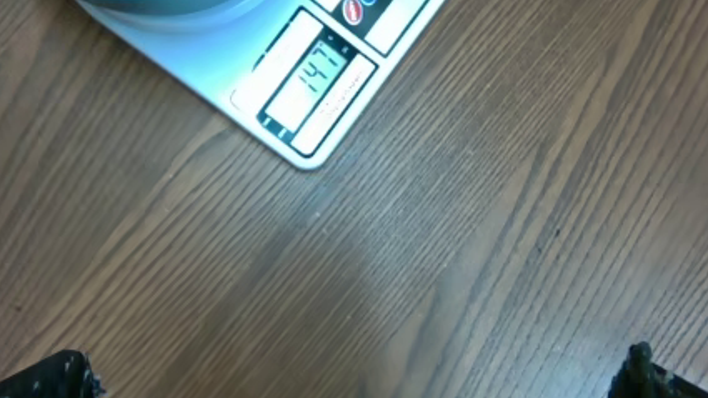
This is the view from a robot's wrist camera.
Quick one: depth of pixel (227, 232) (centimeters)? 31.3 cm
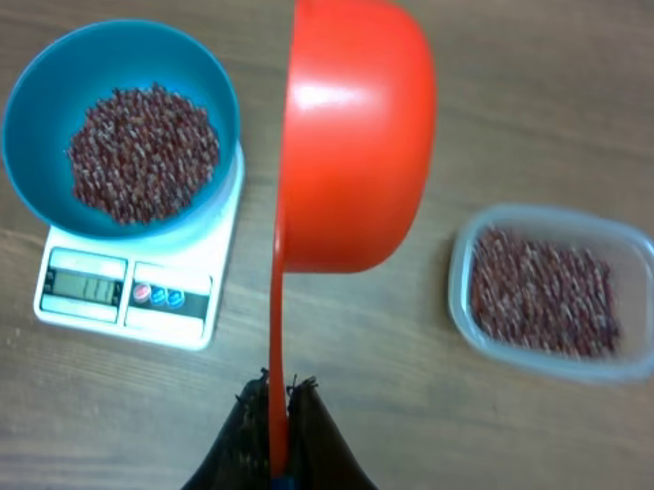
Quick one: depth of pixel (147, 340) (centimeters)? 37.1 cm
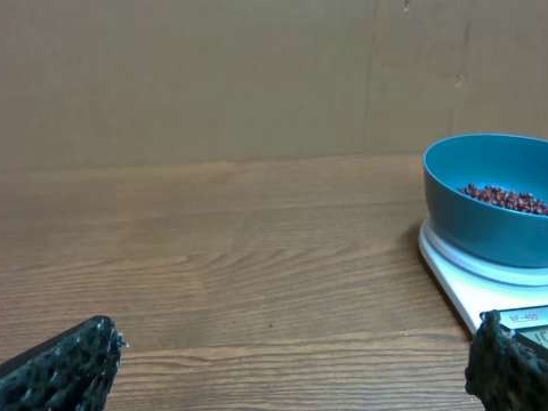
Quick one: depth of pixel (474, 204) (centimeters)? 27.2 cm
